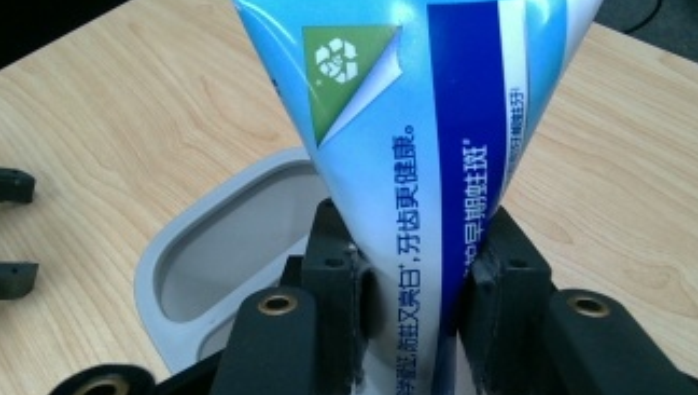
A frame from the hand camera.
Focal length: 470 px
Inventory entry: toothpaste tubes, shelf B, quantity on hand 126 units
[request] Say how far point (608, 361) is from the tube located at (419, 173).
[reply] About 3.8 cm.
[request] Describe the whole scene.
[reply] A black gripper holds a blue and white tube printed with Chinese text and a green recycling mark. Behind it, a grey tray with rounded corners sits on a light wood-grain surface. Other black parts show at the left edge, and a dark cable is visible at the top right.
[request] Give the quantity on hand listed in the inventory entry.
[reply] 126 units
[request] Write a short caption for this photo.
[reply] Toothpaste tube in a robot gripper
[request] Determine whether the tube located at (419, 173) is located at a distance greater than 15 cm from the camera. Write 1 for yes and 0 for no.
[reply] 0
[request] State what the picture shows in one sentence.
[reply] A black gripper is holding a blue and white tube with Chinese writing above a wood-grain table with a grey tray on it.
